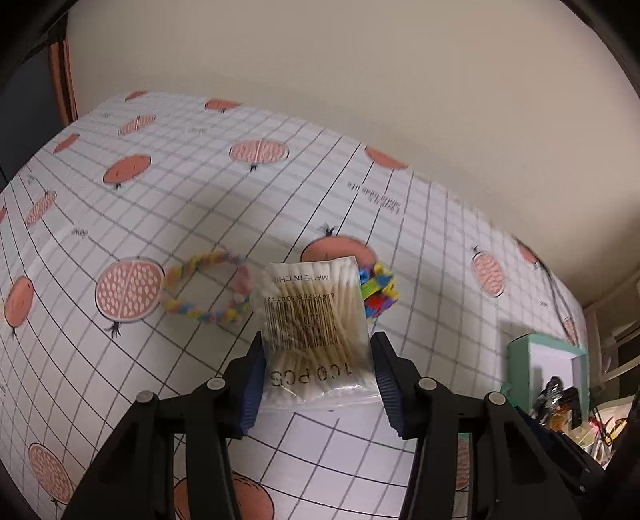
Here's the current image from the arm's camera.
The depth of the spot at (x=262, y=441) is 13.1cm.
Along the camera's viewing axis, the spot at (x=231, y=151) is 26.3cm out.
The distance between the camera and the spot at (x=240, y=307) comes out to 16.8cm.
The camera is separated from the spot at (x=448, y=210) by 29.6cm.
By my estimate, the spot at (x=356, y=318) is 12.1cm from the camera.
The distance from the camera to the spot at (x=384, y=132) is 33.9cm.
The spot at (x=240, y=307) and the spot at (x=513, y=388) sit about 27.6cm from each other.
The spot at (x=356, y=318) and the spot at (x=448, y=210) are 26.2cm apart.
